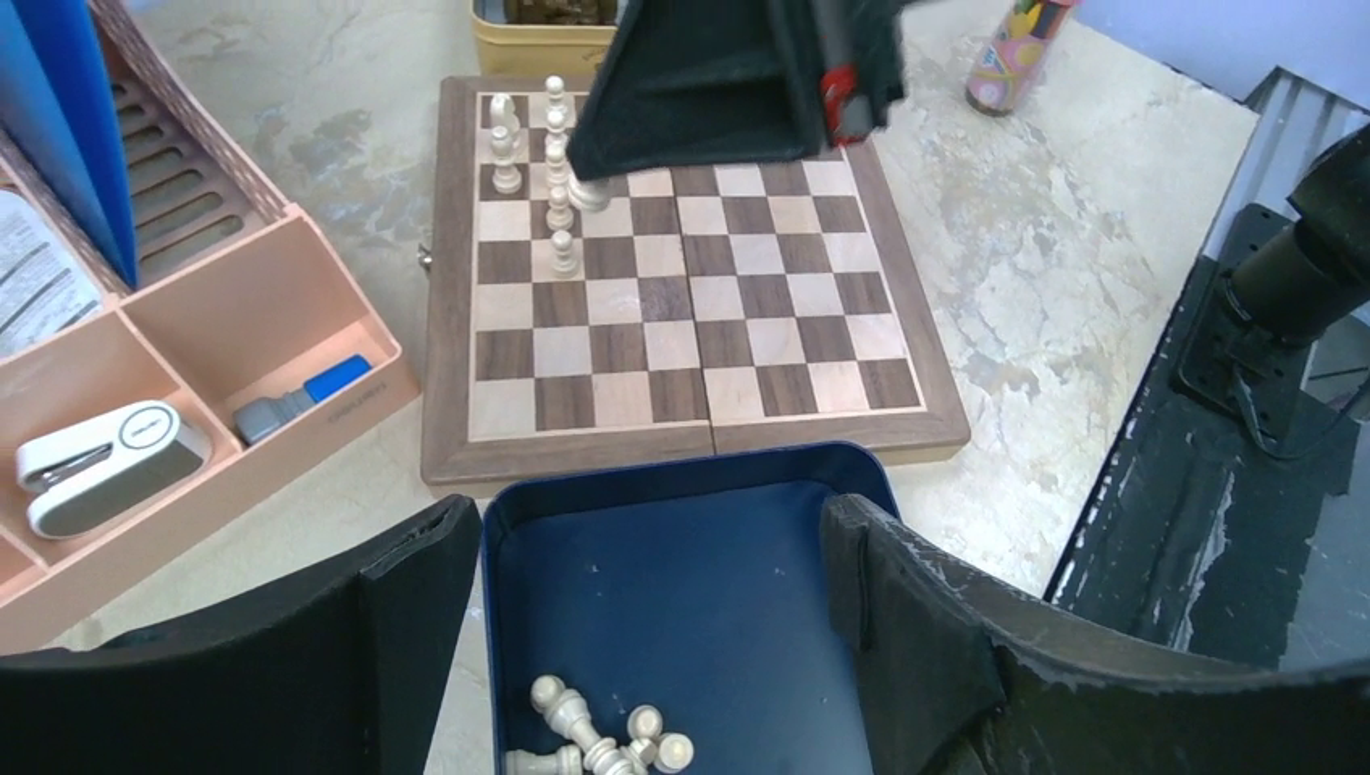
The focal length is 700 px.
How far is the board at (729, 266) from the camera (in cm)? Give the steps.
Real span ≈ 28.5 cm
Endpoints: (430, 282), (911, 257)
Span in pixels = √((911 - 430)² + (282 - 257)²) = 482 px
Distance = focal length × real span / span in pixels = 700 × 28.5 / 482 = 41.4 cm
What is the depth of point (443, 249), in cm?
39.2
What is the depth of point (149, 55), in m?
0.351
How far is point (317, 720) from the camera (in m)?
0.083
